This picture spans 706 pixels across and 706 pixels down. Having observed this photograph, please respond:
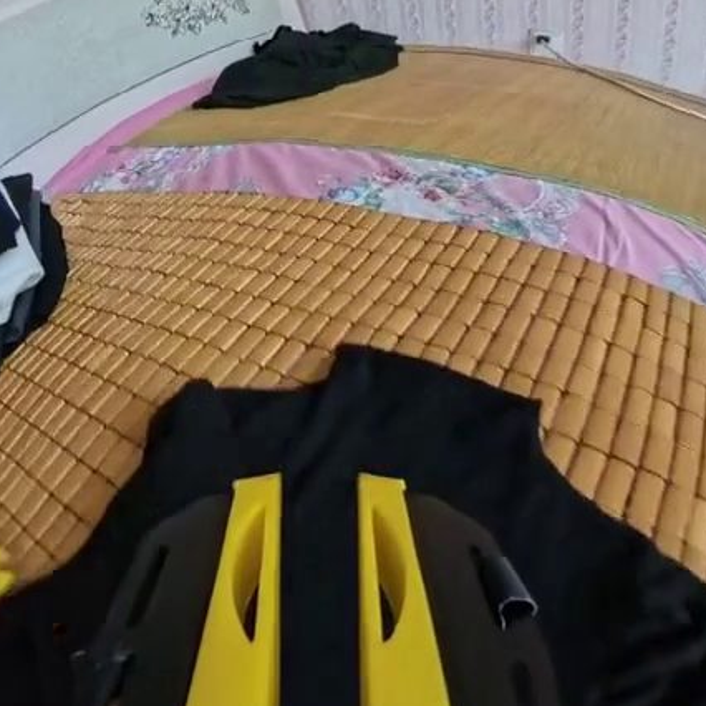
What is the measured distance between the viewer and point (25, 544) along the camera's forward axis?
0.34m

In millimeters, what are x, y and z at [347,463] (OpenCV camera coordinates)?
(-4, 83, 350)

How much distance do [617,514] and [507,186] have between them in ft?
1.73

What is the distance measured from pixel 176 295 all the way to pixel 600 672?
58.4cm

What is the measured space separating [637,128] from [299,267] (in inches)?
33.59

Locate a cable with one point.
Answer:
(683, 110)

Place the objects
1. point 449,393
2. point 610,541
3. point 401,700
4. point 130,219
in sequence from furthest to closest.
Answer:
point 130,219 → point 449,393 → point 610,541 → point 401,700

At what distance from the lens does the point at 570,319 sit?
465 millimetres

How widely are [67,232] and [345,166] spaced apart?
1.758 feet

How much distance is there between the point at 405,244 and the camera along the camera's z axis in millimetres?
590

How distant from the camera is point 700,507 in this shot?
304mm

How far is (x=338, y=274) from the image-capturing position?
55.9 centimetres

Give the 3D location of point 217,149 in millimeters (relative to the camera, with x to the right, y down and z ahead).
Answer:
(-280, -452, 967)

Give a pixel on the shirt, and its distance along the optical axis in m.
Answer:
(615,645), 0.221 m

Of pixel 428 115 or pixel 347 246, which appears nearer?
pixel 347 246

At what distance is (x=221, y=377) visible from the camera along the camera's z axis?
1.512ft

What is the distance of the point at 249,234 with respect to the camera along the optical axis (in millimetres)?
661

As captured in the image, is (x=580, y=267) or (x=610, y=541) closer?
(x=610, y=541)

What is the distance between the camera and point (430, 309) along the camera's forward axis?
49.5 centimetres
